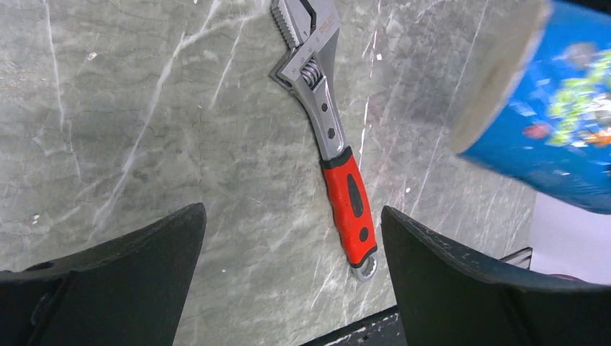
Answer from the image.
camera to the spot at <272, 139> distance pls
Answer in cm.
21.8

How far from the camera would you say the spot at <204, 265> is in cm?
19.9

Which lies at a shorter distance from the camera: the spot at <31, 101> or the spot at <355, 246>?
spot at <31, 101>

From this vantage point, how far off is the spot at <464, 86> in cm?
38.5

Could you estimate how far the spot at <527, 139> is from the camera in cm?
17.9

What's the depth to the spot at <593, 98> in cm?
16.3

